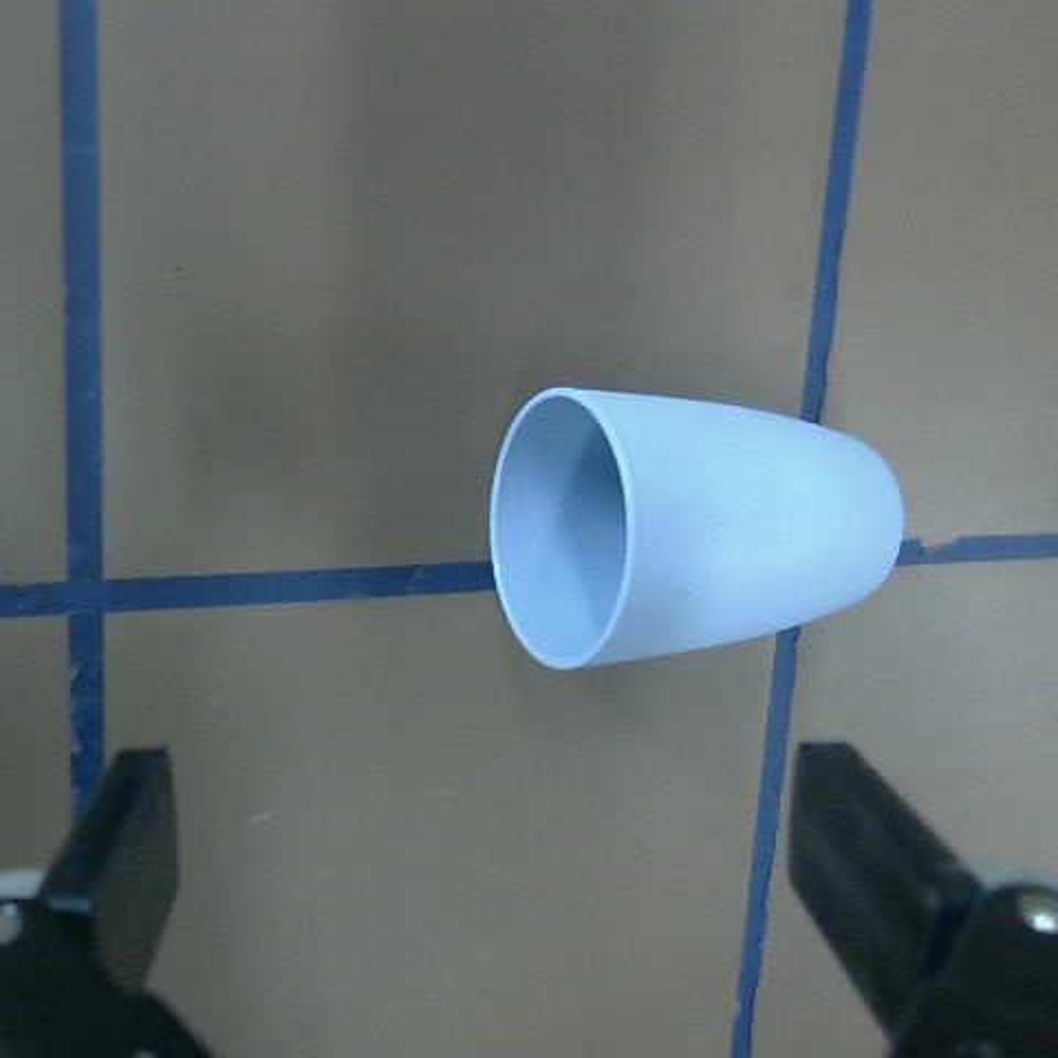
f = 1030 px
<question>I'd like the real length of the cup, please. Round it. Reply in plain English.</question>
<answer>Maybe 0.12 metres.</answer>
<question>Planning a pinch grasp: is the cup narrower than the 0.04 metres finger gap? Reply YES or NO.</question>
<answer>NO</answer>
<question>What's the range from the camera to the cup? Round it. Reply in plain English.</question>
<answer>The depth is 0.26 metres.</answer>
